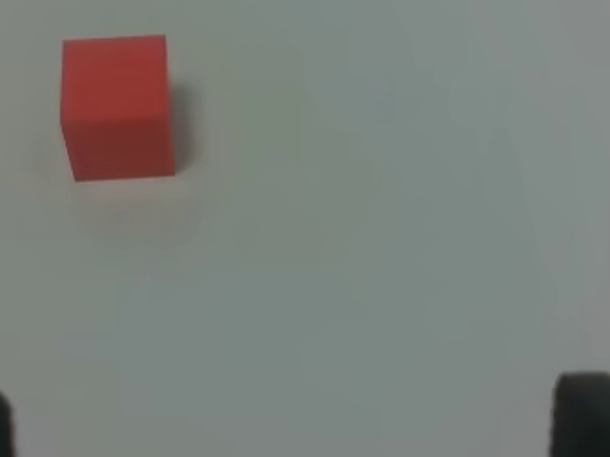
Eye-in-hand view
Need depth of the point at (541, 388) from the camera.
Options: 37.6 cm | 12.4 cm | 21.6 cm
37.6 cm
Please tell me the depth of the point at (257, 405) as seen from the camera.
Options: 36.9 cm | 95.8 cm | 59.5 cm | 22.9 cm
36.9 cm
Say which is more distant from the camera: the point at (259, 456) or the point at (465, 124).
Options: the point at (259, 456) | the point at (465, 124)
the point at (465, 124)
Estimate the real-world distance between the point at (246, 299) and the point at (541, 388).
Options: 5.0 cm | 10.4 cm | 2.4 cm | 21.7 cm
10.4 cm
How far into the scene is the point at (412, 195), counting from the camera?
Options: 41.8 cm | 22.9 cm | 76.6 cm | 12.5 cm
41.8 cm
